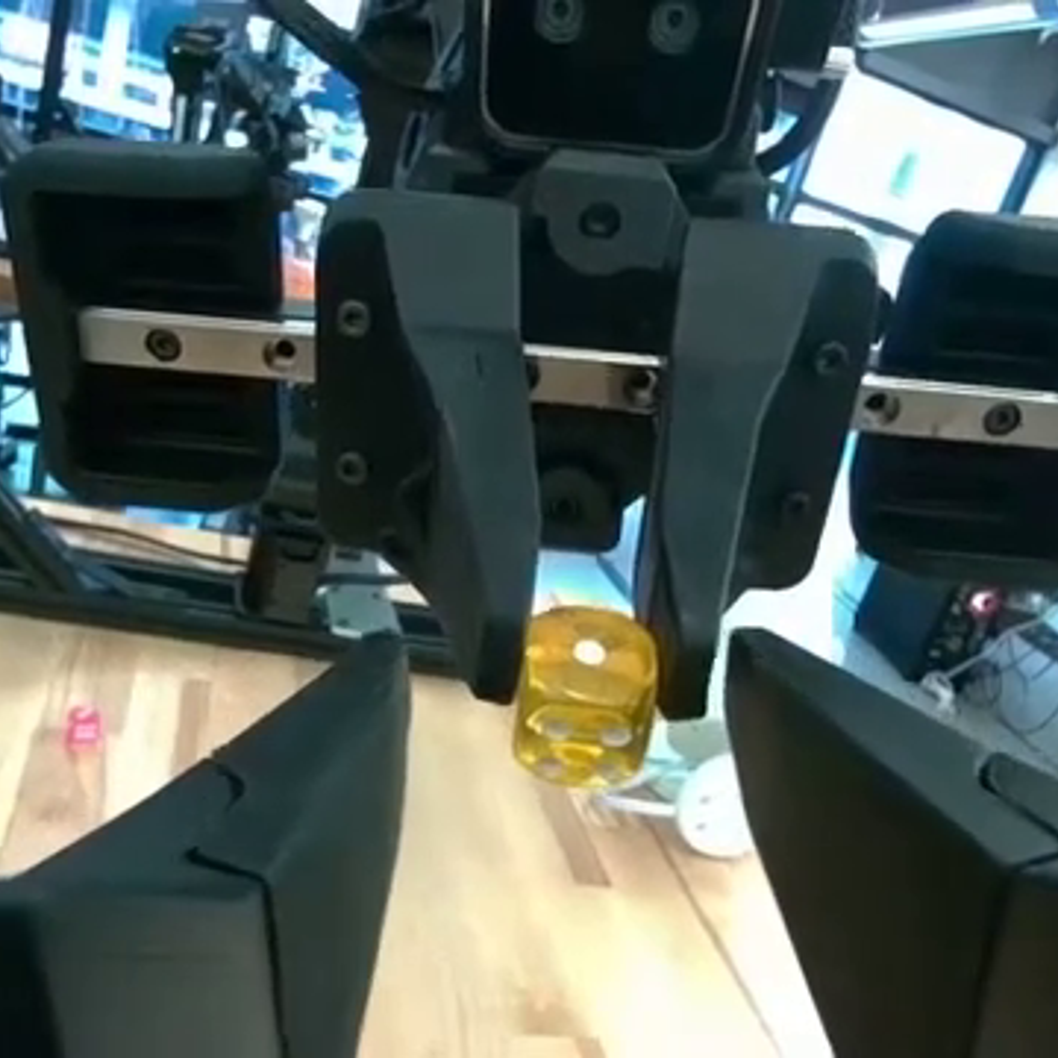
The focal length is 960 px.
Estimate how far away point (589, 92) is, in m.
0.159
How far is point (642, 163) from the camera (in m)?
0.160
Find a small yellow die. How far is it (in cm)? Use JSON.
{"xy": [586, 700], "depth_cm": 9.0}
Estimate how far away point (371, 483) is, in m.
0.151
